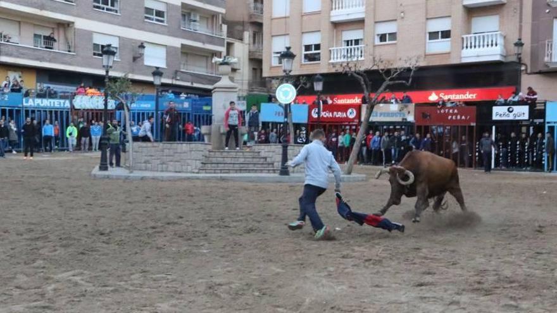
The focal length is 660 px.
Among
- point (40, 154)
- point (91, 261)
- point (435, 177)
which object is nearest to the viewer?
point (91, 261)

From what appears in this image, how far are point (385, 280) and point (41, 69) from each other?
34533 millimetres

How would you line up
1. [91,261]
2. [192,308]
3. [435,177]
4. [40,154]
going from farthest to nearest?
[40,154], [435,177], [91,261], [192,308]

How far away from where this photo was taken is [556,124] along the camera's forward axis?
2553 centimetres

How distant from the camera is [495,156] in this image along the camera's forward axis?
89.7 feet

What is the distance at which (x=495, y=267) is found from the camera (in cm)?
759

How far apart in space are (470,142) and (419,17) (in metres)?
9.78

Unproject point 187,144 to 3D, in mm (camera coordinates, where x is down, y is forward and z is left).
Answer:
(-365, 20172, 2777)

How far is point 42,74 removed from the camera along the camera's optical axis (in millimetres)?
38000

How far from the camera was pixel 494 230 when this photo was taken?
1050cm

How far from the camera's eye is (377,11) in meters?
36.9

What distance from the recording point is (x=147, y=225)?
421 inches

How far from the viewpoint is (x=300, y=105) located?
32625 mm

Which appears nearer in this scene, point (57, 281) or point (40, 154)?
point (57, 281)

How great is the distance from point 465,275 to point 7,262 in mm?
5277

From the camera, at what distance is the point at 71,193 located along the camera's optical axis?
15031 millimetres

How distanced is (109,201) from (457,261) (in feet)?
26.3

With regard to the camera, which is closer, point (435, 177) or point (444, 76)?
point (435, 177)

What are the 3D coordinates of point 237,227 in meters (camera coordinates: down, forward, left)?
(1.14, 10.68, 0.67)

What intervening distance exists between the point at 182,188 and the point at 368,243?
8.07m

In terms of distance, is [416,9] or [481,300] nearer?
[481,300]

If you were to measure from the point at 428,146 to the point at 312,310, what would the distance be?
23.2 metres

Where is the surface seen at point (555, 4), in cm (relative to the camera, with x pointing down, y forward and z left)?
(-703, 3062, -1276)
